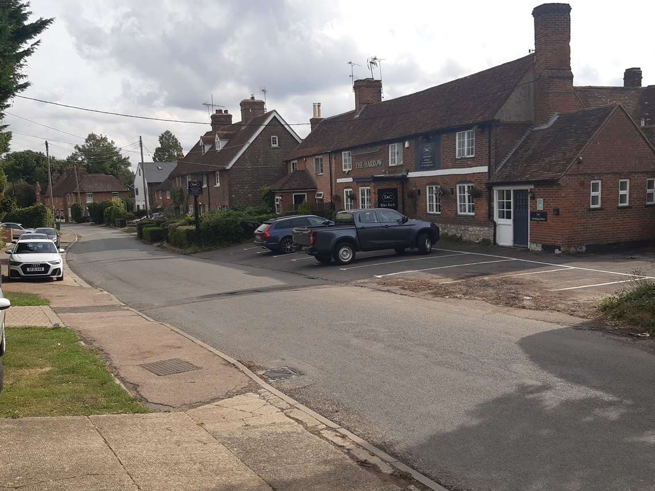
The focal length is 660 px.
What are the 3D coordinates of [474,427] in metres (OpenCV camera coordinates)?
(1.55, 1.93, 6.98)

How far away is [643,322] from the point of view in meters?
11.5

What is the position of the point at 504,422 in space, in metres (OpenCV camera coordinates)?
(1.89, 1.89, 7.07)

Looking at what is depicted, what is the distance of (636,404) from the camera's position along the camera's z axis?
7484 mm

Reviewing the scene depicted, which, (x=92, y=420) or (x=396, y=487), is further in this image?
(x=92, y=420)

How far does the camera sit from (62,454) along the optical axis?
224 inches

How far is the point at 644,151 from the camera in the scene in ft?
78.3

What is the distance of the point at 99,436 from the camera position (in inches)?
249

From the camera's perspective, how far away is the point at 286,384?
8913mm

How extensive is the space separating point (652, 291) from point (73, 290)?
620 inches

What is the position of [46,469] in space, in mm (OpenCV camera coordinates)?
(-2324, 1858, 5284)

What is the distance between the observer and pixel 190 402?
8.14 meters

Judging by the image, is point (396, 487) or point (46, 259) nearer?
point (396, 487)

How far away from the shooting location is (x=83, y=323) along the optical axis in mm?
13717

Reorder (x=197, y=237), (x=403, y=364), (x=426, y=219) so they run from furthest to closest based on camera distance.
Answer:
1. (x=197, y=237)
2. (x=426, y=219)
3. (x=403, y=364)

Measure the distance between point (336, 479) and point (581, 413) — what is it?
3.07 metres

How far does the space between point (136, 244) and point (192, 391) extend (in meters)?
37.4

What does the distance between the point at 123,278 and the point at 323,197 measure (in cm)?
1834

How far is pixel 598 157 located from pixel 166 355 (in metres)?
17.6

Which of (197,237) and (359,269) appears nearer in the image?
(359,269)

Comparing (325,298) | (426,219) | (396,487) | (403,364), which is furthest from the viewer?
(426,219)

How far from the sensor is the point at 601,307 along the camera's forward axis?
1290 centimetres

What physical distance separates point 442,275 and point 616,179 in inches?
329
